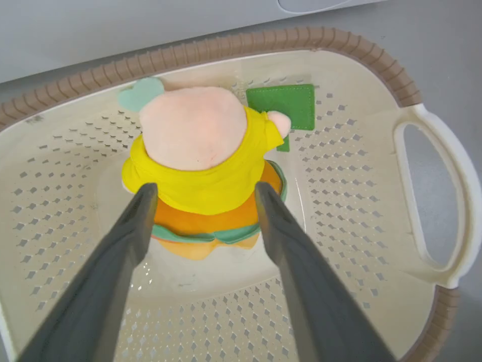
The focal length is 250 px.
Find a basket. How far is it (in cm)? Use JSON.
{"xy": [31, 197], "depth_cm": 20.2}
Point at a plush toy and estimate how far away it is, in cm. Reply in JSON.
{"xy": [206, 140], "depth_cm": 16.3}
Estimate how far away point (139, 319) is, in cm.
26.2
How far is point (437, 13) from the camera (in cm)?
29.7
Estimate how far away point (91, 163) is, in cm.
25.9
